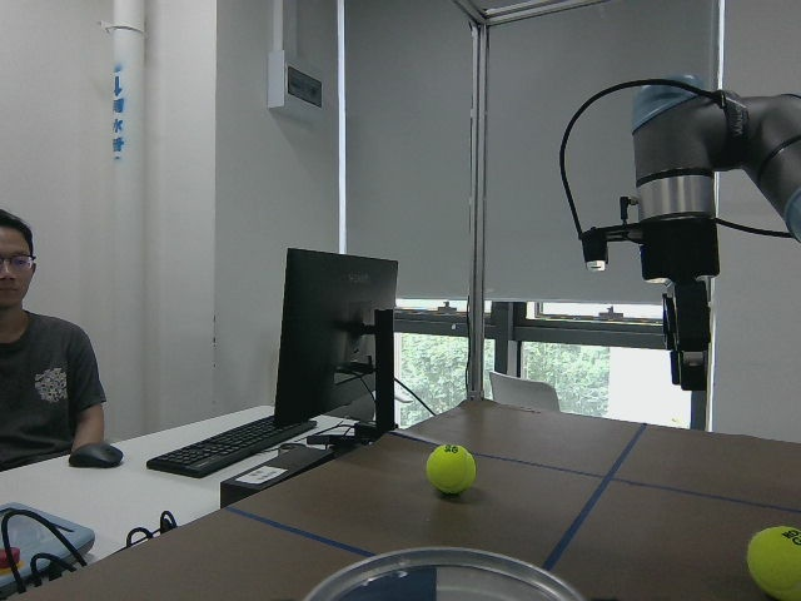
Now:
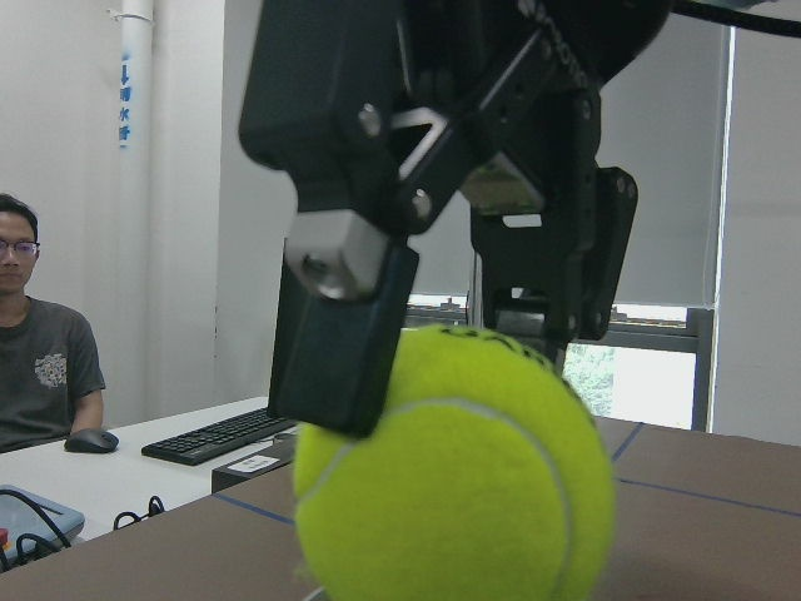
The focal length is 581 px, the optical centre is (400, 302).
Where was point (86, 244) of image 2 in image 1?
[82, 256]
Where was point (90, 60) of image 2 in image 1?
[82, 72]
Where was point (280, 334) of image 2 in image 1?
[286, 345]
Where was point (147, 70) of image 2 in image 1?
[139, 82]
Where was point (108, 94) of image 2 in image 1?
[100, 105]
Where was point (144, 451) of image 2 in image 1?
[149, 464]
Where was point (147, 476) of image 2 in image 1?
[154, 490]
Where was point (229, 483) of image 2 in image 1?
[240, 496]
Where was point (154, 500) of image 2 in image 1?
[165, 514]
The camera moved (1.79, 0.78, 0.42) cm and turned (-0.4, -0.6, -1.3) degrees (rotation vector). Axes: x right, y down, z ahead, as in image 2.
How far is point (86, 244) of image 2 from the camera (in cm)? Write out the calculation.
Same point in image 1: (82, 256)
Lens distortion: small
With the camera's turn undone = (82, 256) rotated by (0.4, 0.6, 1.3) degrees = (91, 245)
Shift in x = 91 - 86 = 5 px, too small to triangulate
Depth by eye: about 251.7 cm
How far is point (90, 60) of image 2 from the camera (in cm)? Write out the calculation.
Same point in image 1: (82, 72)
Lens distortion: small
With the camera's turn undone = (82, 72) rotated by (0.4, 0.6, 1.3) degrees = (94, 62)
Shift in x = 94 - 90 = 4 px, too small to triangulate
Depth by eye: about 246.2 cm
